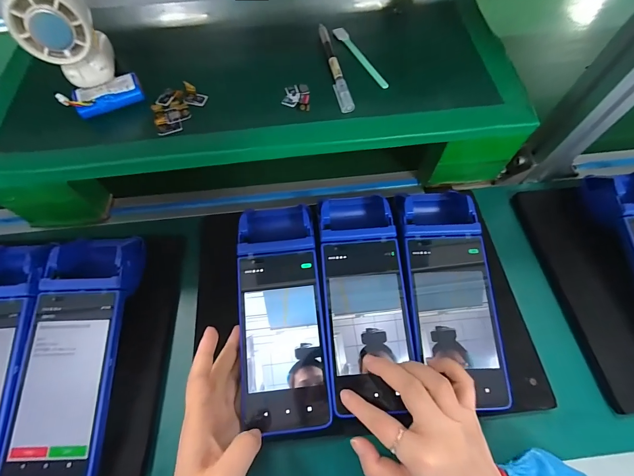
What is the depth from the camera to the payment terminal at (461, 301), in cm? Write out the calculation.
Opposite edges: (443, 192), (480, 410)
Real span across the view: about 22.6 cm
Span in pixels = sqrt((480 - 443)^2 + (410 - 192)^2) = 221 px
Focal length: about 310 px
Distance from the camera = focal length * real span / span in pixels = 310 * 22.6 / 221 = 31.7 cm
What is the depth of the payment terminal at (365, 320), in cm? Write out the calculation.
Opposite edges: (363, 196), (385, 411)
Real span across the view: about 21.9 cm
Span in pixels = sqrt((385 - 363)^2 + (411 - 196)^2) = 216 px
Distance from the camera = focal length * real span / span in pixels = 310 * 21.9 / 216 = 31.4 cm
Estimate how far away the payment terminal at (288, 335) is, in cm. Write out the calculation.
Opposite edges: (265, 209), (287, 434)
Real span across the view: about 22.8 cm
Span in pixels = sqrt((287 - 265)^2 + (434 - 209)^2) = 226 px
Distance from the camera = focal length * real span / span in pixels = 310 * 22.8 / 226 = 31.3 cm
